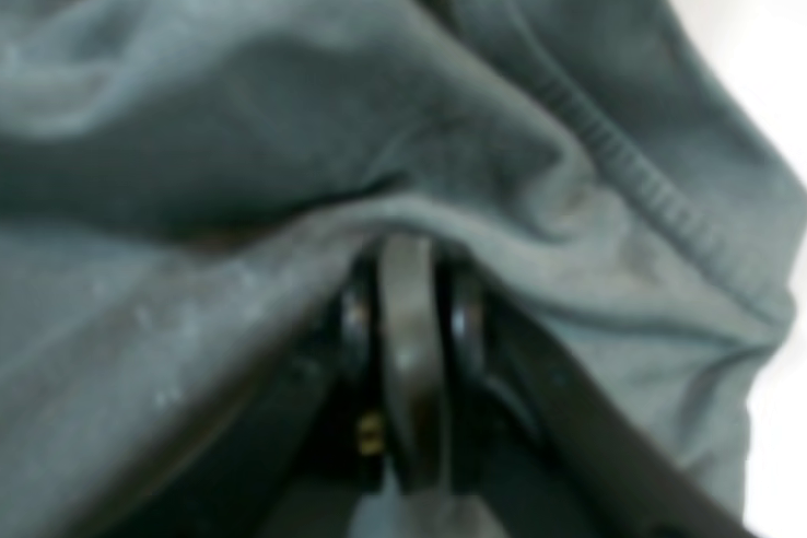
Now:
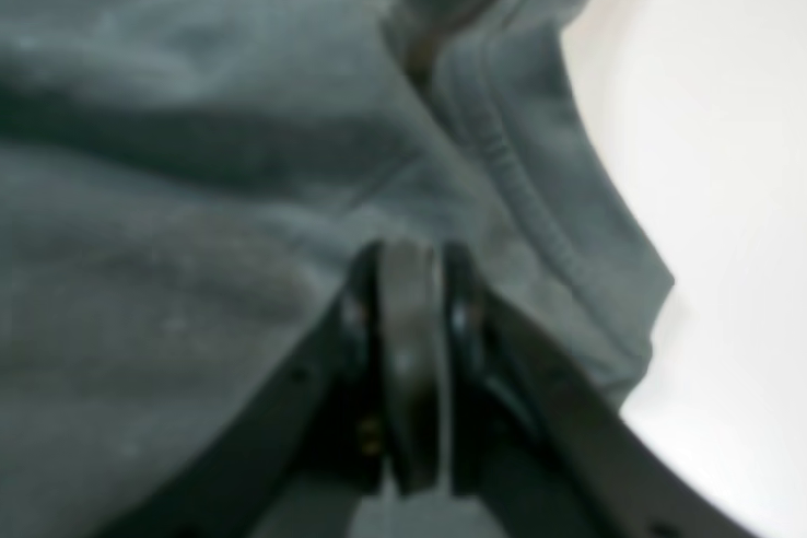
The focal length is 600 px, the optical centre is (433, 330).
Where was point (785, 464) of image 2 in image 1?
out of view
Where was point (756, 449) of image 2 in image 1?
out of view
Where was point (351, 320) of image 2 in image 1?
on the gripper
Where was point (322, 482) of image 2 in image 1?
on the gripper
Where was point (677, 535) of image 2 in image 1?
on the gripper
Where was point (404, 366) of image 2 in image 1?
moved
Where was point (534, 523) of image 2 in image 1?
on the gripper
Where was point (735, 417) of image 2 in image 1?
out of view
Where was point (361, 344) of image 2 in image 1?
on the gripper
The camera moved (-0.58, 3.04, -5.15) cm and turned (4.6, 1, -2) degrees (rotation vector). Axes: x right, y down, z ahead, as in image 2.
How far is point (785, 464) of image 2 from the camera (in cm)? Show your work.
In image 1: out of view, so can't triangulate
Estimated depth ≈ 17.8 cm
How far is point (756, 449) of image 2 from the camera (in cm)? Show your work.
In image 1: out of view, so can't triangulate
Estimated depth ≈ 17.6 cm
